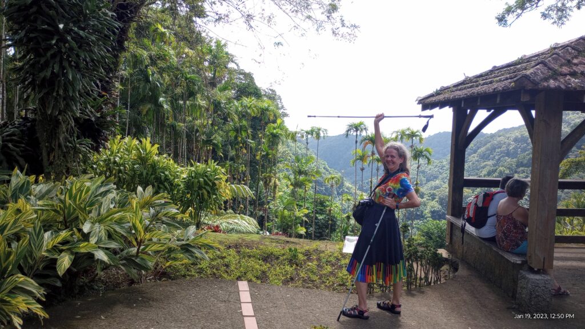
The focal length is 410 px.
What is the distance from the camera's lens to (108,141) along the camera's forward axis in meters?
5.99

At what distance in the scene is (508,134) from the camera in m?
46.3

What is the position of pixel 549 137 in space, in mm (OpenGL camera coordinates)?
(2701, 279, -4297)

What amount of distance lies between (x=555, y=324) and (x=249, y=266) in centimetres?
341

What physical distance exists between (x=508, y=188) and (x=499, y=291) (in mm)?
1270

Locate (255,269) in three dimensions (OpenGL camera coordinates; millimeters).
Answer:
(-474, -1347, -5262)

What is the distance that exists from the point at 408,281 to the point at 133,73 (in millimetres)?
12847

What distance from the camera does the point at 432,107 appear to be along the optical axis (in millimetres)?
6488

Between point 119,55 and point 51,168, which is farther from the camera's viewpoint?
point 119,55

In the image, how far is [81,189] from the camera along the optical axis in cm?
380

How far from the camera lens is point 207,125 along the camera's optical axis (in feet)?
62.5

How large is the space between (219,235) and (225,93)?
11735mm

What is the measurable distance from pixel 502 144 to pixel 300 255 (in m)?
42.7

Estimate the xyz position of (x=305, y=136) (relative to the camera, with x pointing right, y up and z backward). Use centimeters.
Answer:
(73, 161, -2338)

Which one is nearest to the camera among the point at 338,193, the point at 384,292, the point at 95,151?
the point at 384,292

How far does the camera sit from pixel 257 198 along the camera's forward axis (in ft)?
80.0

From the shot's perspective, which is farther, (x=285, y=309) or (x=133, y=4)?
(x=133, y=4)

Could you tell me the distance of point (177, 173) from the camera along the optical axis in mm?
7617

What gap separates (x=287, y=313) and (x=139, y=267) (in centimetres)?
146

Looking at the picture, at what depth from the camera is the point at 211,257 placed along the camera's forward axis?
5621mm

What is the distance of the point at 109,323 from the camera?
3393 millimetres

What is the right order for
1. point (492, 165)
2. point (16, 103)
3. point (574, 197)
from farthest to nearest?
point (492, 165), point (574, 197), point (16, 103)
